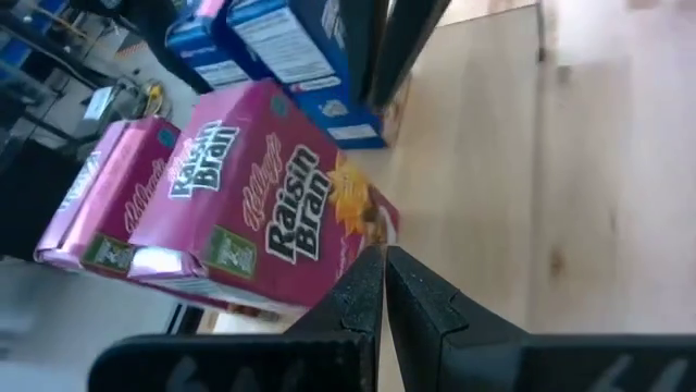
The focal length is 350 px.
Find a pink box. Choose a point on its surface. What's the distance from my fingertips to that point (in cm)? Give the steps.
Where the fingertips would meet: pixel (383, 261), depth ≈ 11.0 cm
Pink box: pixel (112, 190), depth ≈ 14.6 cm
Forward = object depth - fingertip depth = 14.6 - 11.0 = 3.6 cm
Right of the fingertips ≈ -11.0 cm
Down from the fingertips ≈ -2.3 cm
Total distance = √(forward² + right² + down²) = √(3.6² + (-11.0)² + (-2.3)²) = 11.8 cm
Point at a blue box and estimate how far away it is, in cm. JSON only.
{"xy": [290, 31], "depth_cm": 17.3}
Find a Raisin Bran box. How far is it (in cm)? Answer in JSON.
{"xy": [266, 211], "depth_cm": 12.2}
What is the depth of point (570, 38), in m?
0.270
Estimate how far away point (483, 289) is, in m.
0.177
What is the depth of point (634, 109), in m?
0.225
